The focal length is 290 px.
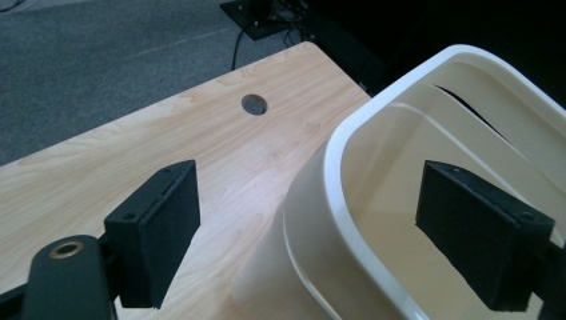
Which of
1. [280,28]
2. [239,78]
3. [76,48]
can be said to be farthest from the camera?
[280,28]

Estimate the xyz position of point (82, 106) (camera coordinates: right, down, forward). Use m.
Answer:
(-0.750, -0.203, 1.073)

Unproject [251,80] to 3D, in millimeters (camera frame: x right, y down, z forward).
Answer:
(-61, -154, 562)

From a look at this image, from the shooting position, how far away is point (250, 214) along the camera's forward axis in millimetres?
428

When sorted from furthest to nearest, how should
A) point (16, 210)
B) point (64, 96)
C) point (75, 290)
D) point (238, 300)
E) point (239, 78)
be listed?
point (64, 96)
point (239, 78)
point (16, 210)
point (238, 300)
point (75, 290)

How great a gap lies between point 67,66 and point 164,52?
0.381 metres

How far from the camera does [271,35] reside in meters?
1.605

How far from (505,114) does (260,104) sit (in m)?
0.405

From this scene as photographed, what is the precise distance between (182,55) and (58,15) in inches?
21.07

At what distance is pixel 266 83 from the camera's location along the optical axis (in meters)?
0.569

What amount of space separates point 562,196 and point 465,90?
9.5cm

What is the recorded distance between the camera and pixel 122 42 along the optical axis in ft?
4.191

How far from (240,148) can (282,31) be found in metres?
1.377

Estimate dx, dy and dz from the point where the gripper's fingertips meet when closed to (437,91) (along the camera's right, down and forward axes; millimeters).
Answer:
(99, -56, 90)

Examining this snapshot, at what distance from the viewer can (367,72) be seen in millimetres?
1423

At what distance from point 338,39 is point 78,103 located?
3.958ft

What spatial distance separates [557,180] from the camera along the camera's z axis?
0.189 m

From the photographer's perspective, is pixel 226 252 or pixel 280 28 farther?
pixel 280 28

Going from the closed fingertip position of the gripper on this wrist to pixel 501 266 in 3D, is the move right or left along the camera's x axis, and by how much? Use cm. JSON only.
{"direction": "right", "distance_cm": 4.2}

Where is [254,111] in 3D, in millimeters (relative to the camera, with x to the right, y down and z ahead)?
(-52, -89, 529)

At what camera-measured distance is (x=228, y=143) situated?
18.76 inches

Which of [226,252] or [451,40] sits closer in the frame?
[226,252]

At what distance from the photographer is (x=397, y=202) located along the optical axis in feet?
0.863

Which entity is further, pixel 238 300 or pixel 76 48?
pixel 76 48

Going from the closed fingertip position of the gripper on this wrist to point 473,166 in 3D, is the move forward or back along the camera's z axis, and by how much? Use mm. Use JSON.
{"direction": "forward", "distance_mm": 103}

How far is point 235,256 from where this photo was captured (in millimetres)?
392

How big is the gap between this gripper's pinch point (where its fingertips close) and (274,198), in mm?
343
